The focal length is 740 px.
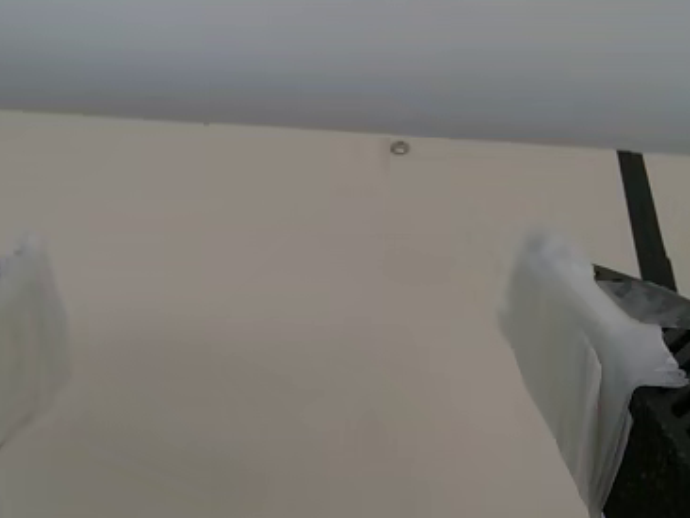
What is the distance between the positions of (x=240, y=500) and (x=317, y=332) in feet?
0.36

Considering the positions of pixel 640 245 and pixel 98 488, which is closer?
pixel 98 488

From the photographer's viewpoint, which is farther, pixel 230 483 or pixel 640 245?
pixel 640 245

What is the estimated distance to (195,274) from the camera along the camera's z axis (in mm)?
464

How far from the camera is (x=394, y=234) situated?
48.7 cm

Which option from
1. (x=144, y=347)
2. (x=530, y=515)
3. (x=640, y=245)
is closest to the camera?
(x=530, y=515)

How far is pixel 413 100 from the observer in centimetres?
60.2

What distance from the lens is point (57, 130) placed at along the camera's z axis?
22.88 inches

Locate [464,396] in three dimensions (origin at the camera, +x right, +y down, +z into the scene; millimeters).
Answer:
(64, 74, 395)

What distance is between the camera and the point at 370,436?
0.38 m

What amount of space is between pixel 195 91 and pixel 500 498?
1.390ft

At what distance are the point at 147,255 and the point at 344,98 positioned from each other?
0.731 ft

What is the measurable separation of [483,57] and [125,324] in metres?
0.33

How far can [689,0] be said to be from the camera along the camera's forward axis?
1.720 feet

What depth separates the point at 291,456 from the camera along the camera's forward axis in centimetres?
37.1

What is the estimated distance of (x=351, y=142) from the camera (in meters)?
0.56

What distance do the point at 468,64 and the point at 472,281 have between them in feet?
0.67

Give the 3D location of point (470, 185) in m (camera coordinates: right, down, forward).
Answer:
(0.087, -0.051, 0.521)

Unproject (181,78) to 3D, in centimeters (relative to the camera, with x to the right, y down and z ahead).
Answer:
(-13.6, -15.0, 61.8)

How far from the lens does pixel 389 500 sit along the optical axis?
353 mm

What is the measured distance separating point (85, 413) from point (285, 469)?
4.50 inches

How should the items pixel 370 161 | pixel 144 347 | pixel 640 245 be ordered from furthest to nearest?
pixel 370 161
pixel 640 245
pixel 144 347
